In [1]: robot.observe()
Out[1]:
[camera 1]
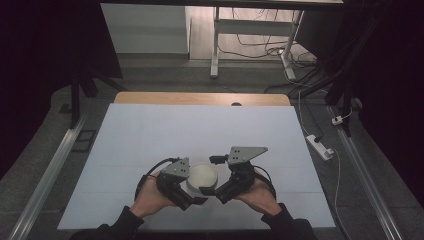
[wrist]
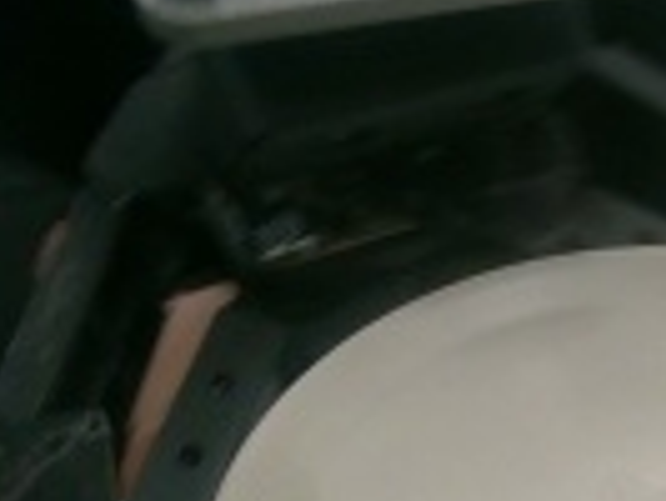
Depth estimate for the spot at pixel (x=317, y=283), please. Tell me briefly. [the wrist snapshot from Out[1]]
Roughly 16.5 centimeters.
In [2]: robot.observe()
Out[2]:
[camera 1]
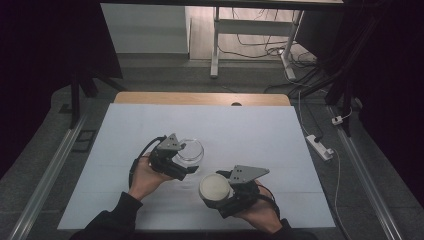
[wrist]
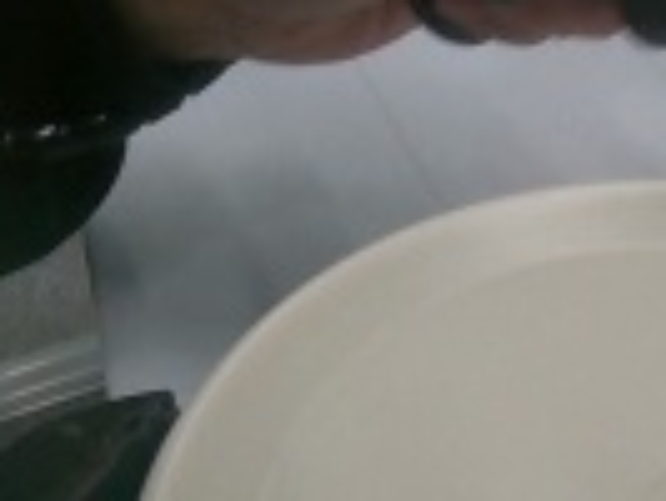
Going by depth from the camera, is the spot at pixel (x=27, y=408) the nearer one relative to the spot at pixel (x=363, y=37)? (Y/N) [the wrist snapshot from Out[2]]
N
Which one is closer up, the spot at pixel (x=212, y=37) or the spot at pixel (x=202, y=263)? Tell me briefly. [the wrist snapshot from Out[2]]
That's the spot at pixel (x=212, y=37).
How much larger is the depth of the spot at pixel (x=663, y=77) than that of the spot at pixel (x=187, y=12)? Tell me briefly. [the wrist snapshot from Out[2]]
The spot at pixel (x=663, y=77) is 12.1 centimeters farther back.
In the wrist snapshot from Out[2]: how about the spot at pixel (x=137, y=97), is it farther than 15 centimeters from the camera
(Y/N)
Y
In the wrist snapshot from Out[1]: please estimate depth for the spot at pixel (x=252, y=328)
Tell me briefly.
Depth: 16.5 centimeters.
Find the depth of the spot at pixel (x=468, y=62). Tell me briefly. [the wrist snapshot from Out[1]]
15.3 centimeters.
